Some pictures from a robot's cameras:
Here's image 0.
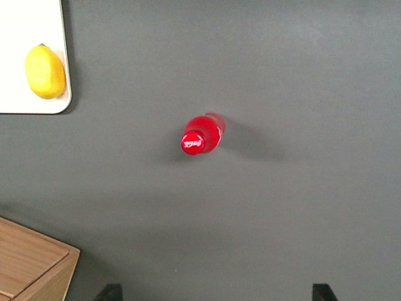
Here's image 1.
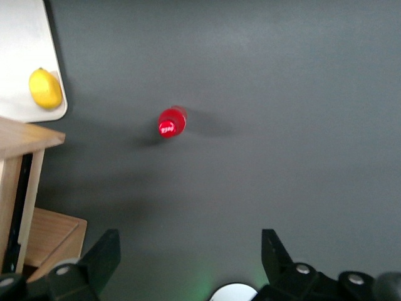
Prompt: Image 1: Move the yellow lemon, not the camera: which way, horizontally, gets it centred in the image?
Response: Right

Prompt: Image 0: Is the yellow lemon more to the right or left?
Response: Left

